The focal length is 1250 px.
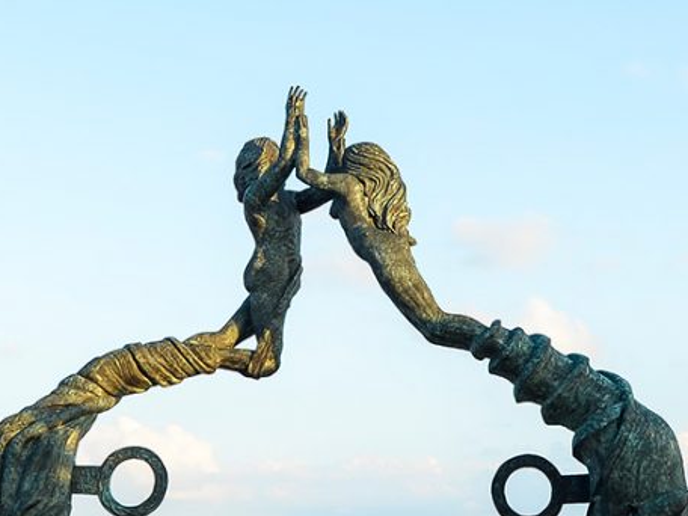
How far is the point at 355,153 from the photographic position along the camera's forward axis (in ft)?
56.7

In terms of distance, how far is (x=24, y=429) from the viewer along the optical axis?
1667 cm

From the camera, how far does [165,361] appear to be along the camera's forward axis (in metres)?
17.4

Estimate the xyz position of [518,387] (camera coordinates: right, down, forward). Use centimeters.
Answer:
(225, 167, 1605)

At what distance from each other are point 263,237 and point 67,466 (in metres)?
4.14

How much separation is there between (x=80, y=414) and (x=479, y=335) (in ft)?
18.0

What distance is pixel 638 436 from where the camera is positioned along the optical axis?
15.3 meters

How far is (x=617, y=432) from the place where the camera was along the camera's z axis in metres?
15.3

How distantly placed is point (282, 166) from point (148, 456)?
14.4 feet

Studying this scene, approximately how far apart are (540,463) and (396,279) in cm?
308

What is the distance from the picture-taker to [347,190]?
1700 centimetres

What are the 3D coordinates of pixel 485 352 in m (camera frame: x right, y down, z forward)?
(1.84, 1.23, 16.27)

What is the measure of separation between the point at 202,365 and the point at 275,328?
1.14m

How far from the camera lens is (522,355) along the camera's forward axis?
52.6ft

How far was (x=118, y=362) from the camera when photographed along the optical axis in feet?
57.0

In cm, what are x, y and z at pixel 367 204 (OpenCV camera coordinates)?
(32, -72, 1697)

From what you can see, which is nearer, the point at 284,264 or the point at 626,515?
the point at 626,515

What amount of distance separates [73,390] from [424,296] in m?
4.96

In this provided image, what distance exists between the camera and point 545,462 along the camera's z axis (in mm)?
15861
